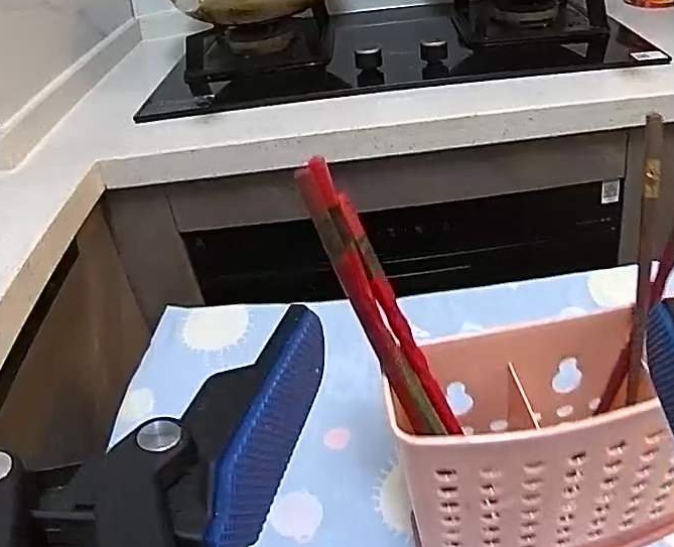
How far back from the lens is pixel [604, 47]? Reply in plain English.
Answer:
I'd estimate 79.6 cm.
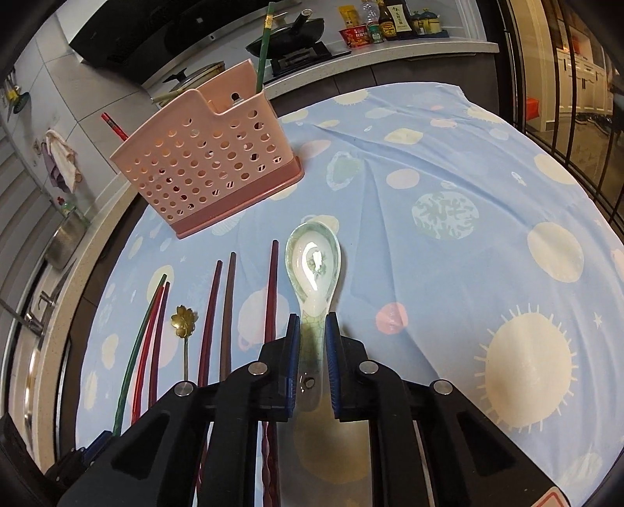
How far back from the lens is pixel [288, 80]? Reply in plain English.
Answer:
I'd estimate 53.3 cm.
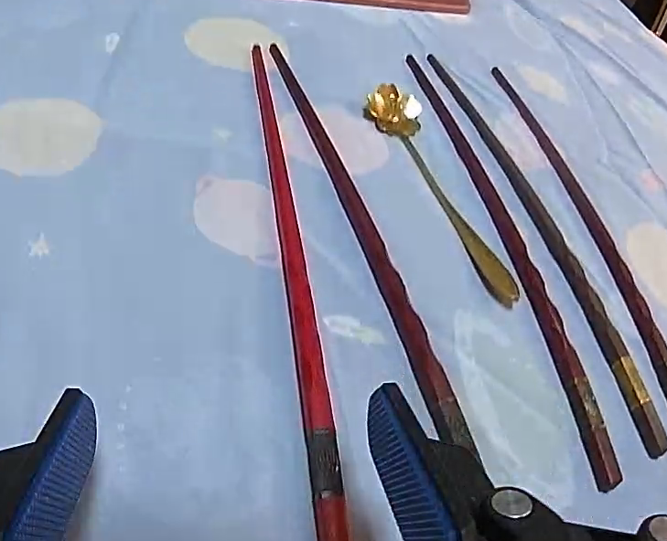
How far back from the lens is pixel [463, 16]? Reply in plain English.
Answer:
I'd estimate 37.1 cm.
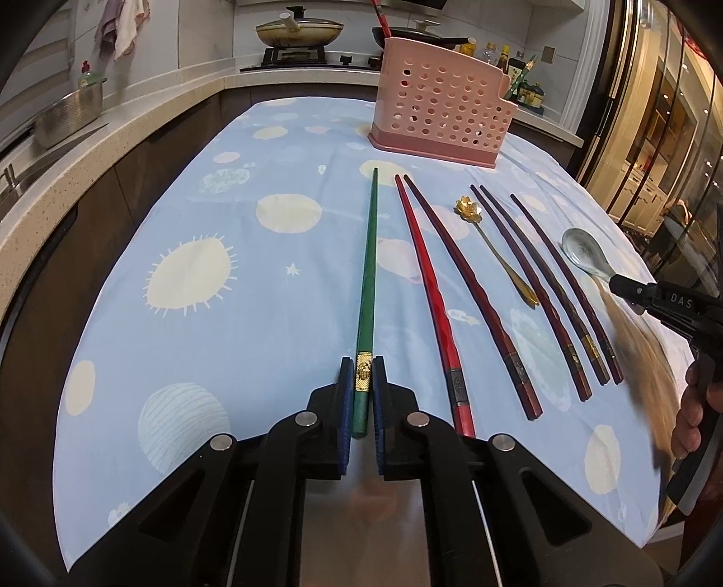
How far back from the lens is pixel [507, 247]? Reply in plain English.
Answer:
I'd estimate 21.0 cm.
